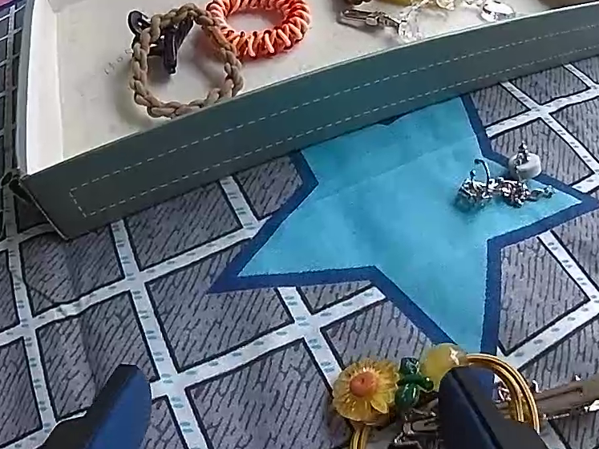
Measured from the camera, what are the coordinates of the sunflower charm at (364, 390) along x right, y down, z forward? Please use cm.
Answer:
(1.9, 3.9, 12.5)
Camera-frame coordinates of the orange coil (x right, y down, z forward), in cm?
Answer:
(-1.3, -12.3, 23.0)
